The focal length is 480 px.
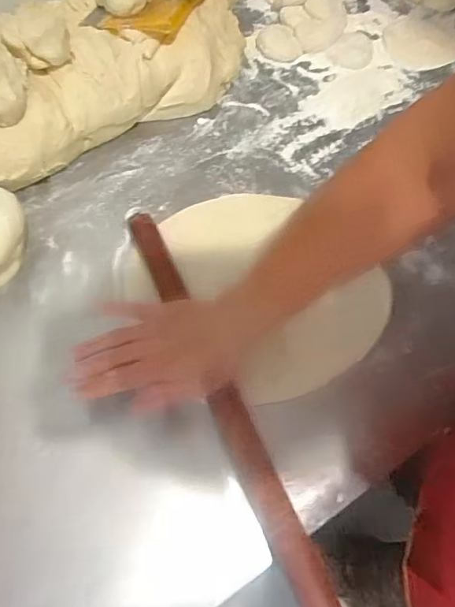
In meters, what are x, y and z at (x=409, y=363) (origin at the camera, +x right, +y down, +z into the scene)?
(0.174, 0.054, 0.496)

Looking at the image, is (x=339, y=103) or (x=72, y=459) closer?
(x=72, y=459)

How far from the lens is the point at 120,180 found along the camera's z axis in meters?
0.570

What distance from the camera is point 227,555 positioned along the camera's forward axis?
1.415ft

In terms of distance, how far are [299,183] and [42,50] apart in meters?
0.341

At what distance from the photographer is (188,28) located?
22.11 inches

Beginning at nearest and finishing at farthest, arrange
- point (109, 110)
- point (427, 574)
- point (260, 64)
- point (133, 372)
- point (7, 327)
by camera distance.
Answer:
point (133, 372)
point (7, 327)
point (109, 110)
point (427, 574)
point (260, 64)

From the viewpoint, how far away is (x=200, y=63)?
57.8cm

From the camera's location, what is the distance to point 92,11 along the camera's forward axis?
1.814 ft

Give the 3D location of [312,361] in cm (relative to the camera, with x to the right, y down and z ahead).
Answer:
(8.0, 5.3, 48.9)

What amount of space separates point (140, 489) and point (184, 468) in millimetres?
43

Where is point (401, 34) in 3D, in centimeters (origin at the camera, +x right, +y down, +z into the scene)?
(25.6, -40.2, 69.6)

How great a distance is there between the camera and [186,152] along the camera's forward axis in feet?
1.951

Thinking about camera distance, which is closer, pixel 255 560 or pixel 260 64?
pixel 255 560

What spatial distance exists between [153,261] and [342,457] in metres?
0.262

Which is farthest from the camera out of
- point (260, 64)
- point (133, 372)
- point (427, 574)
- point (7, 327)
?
point (260, 64)

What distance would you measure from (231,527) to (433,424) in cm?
20.6

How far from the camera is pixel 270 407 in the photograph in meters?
0.469

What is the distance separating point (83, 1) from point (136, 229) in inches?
12.49

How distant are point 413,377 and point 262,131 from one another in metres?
0.348

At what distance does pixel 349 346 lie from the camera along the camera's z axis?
495 millimetres

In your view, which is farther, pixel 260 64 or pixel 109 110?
pixel 260 64

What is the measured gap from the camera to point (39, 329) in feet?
1.597
